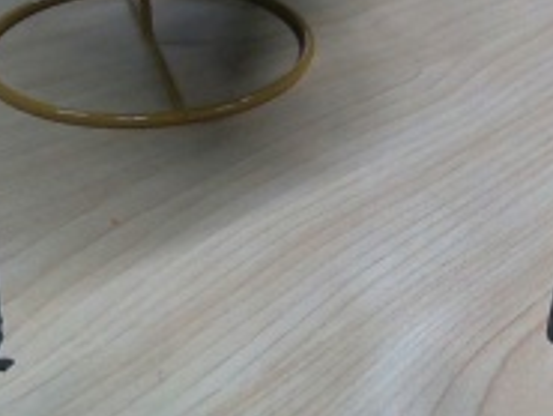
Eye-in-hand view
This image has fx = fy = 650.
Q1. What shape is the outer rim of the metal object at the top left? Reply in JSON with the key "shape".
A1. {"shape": "round ring"}

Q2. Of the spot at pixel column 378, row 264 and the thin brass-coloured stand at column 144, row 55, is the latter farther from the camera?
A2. yes

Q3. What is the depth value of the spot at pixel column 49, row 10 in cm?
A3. 33.6 cm

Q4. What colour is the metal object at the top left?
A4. Brassy gold

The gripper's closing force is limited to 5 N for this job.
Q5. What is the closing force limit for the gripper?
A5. 5 N

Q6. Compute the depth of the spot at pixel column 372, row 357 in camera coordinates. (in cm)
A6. 16.7 cm

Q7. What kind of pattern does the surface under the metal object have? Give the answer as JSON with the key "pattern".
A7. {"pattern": "wood grain"}

